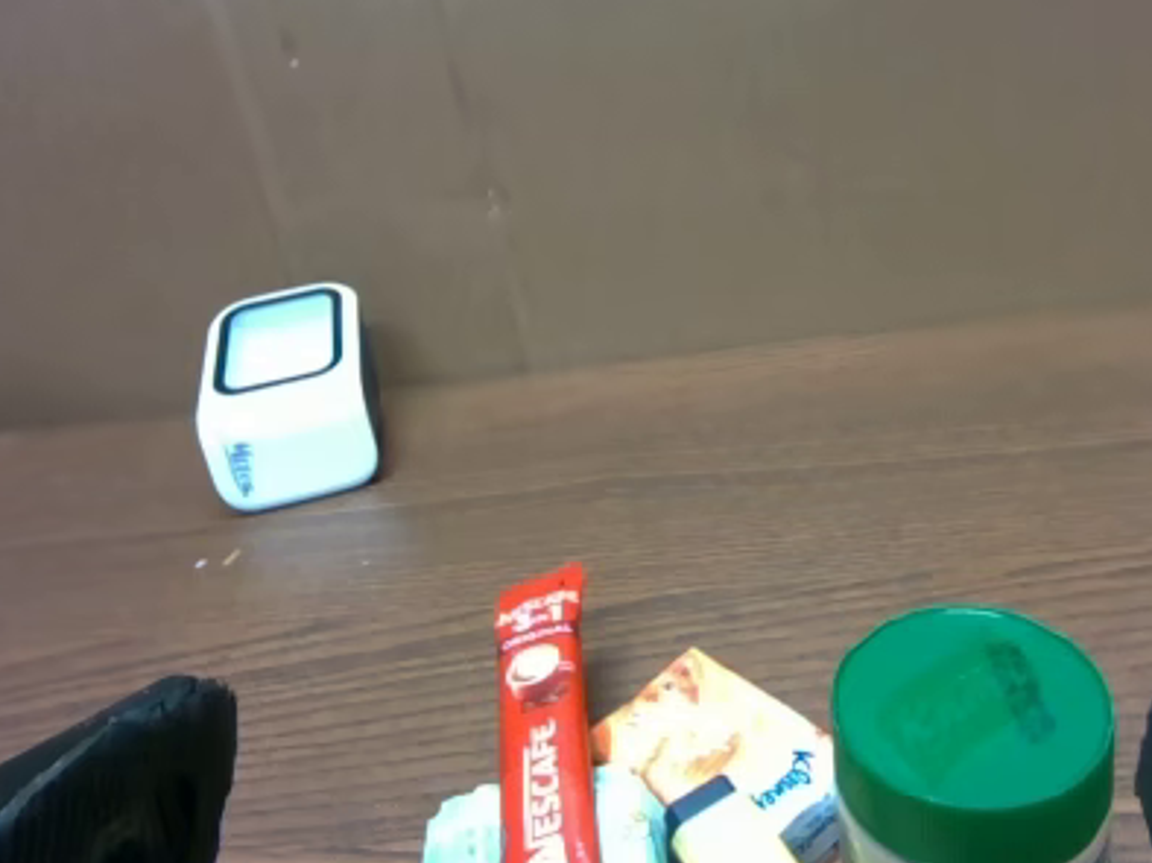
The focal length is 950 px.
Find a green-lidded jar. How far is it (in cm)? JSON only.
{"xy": [969, 703], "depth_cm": 21.9}
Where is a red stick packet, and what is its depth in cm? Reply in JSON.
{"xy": [545, 776], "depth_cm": 27.0}
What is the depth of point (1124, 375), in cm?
51.4
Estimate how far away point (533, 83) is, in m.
0.568
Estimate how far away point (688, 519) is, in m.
0.455
